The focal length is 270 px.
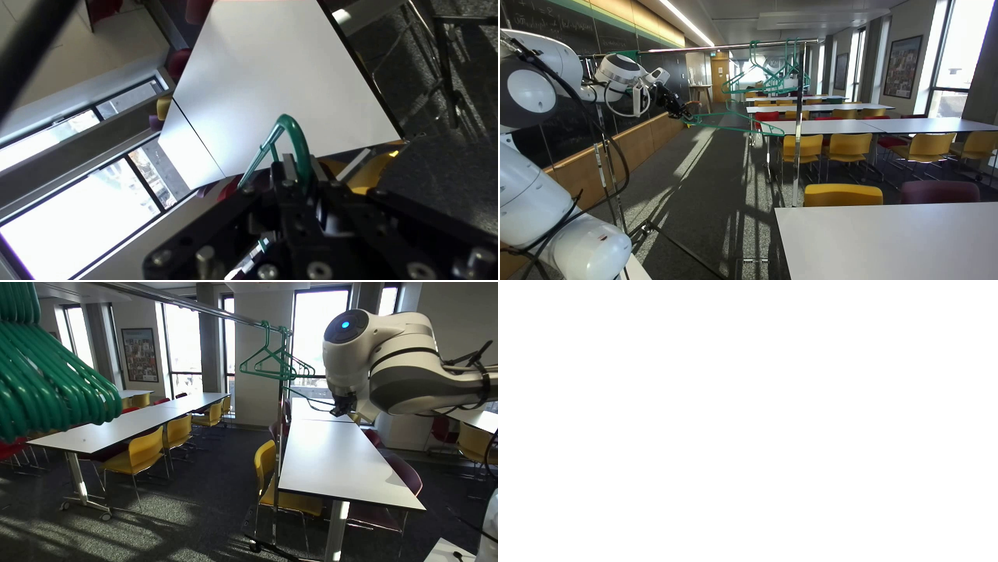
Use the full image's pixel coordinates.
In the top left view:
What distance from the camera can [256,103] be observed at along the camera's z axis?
1.218 metres

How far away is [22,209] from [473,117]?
4.109 metres

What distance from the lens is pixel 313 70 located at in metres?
0.859

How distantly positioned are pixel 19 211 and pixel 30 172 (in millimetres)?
518

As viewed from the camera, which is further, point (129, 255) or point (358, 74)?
point (129, 255)

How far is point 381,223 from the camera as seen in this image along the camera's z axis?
9.2 cm

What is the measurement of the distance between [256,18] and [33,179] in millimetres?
3273

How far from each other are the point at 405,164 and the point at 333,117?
1.062 meters

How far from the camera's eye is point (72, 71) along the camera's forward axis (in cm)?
291.2

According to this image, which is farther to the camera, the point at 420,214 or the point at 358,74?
the point at 358,74

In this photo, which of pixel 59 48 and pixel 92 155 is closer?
pixel 59 48

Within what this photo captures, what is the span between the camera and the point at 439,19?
40.34 inches

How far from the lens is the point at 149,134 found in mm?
3689

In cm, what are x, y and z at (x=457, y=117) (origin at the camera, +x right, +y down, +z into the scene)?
(93.4, -10.0, 117.0)

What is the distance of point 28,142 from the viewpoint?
329.5cm

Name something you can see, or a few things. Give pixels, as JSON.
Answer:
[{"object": "thin green coat hanger", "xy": [299, 143]}]

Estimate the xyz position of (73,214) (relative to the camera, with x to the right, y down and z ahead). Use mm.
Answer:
(-2157, 949, 3358)

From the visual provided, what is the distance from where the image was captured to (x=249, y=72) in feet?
3.711
